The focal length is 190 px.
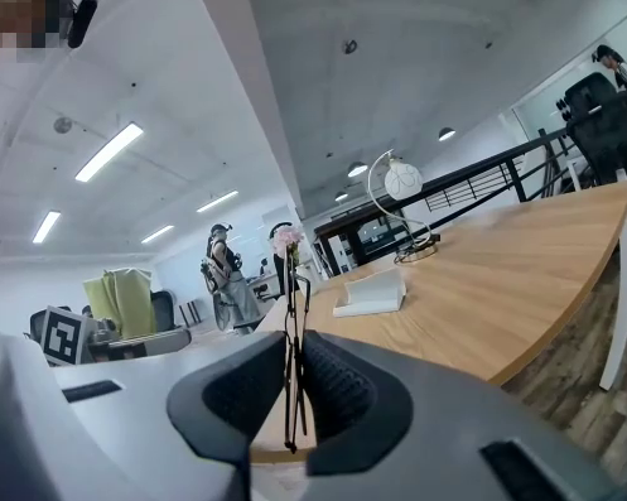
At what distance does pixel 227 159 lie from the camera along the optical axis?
382.1cm

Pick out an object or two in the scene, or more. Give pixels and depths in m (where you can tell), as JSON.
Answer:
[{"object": "glasses", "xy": [295, 298]}, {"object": "case", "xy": [370, 293], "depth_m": 0.495}]

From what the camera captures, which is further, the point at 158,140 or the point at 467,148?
the point at 467,148

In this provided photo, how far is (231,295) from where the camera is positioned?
2138 mm

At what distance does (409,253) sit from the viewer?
687mm

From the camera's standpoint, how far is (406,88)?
118.79 inches

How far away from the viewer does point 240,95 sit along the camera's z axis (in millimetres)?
2337

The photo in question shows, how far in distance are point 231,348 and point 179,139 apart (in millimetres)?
3991

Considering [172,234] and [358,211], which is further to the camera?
[172,234]

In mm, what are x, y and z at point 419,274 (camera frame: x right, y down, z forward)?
(303, 70, 512)

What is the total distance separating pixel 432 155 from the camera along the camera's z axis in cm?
497.5

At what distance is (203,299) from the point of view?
4956 mm

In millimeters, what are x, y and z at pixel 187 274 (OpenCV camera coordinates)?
(-3765, 765, 5016)

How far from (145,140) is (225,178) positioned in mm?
2303

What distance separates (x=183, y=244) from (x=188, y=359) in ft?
21.278

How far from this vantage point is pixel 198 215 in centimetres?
523.0

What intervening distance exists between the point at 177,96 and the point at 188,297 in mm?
5098

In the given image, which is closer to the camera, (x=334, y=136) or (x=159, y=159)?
(x=159, y=159)
